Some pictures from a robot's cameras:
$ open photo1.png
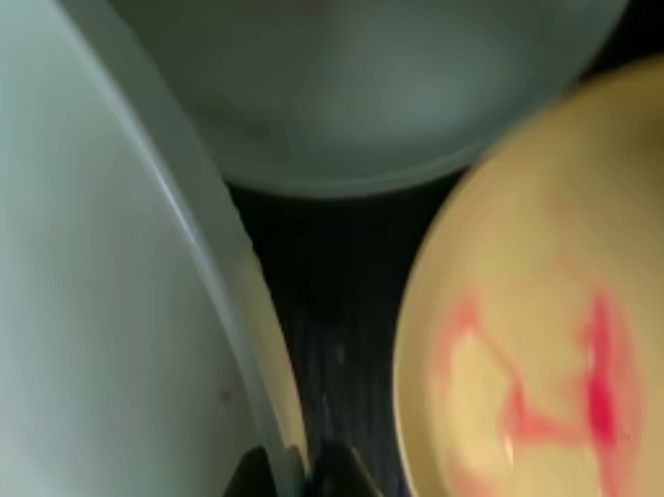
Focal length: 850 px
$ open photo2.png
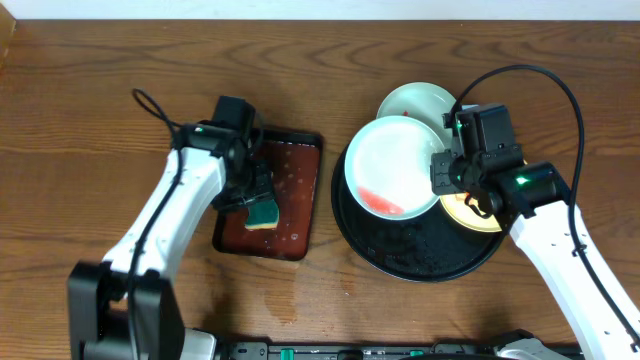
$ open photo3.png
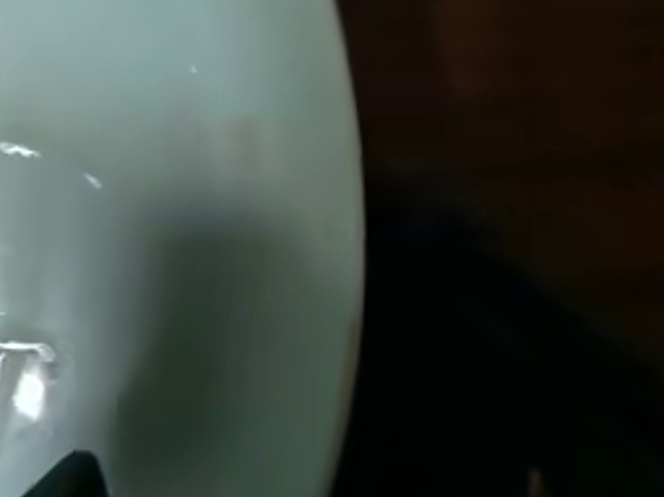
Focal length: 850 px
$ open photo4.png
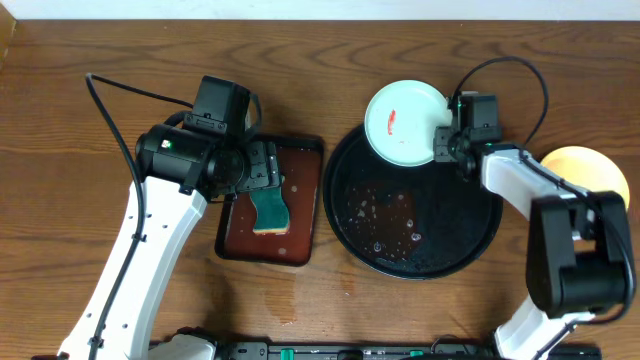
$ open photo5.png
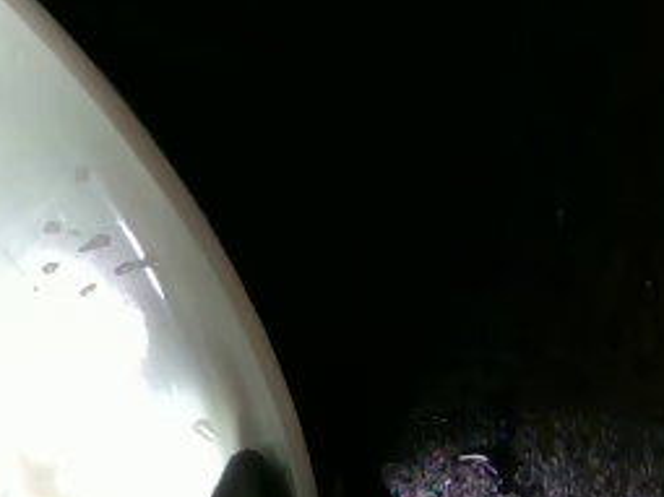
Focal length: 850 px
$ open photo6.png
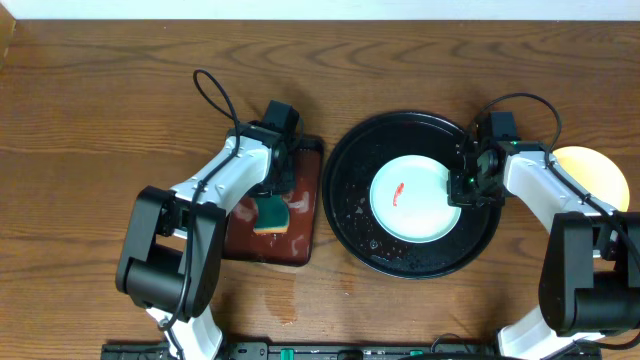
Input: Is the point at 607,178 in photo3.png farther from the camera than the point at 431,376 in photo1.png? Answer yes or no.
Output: No.
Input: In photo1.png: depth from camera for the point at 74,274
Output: 102 millimetres.
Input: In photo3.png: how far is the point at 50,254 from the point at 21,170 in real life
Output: 12 millimetres.
